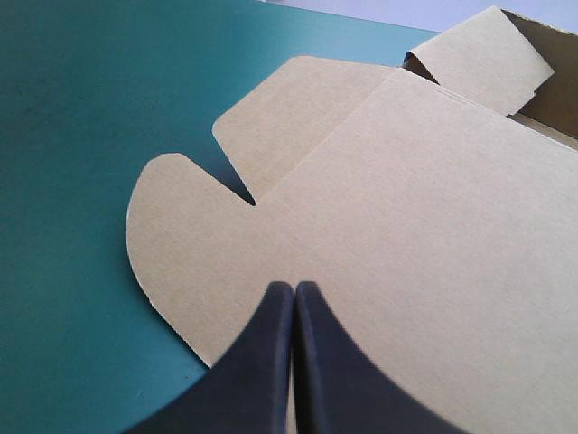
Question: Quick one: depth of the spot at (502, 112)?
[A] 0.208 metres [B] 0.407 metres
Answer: B

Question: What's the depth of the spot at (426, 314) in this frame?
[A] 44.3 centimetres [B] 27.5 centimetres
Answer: B

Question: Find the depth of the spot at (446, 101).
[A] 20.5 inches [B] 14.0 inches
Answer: B

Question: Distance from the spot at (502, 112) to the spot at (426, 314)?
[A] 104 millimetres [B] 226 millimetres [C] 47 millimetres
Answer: B

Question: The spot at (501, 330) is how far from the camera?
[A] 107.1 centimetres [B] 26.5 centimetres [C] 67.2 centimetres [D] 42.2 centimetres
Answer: B

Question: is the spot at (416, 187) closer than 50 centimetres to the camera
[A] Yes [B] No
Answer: A

